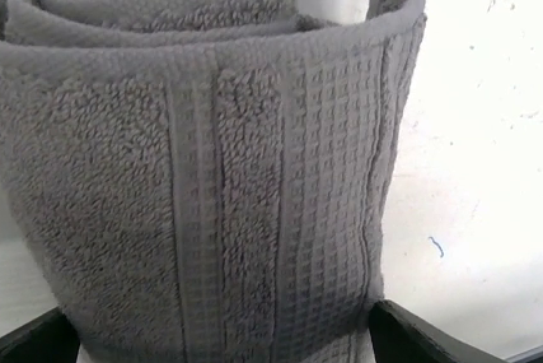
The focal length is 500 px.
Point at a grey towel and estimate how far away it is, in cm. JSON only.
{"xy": [190, 135], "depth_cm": 9.7}
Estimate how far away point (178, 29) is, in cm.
10.5
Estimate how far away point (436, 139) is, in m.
0.250
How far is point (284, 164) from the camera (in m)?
0.103
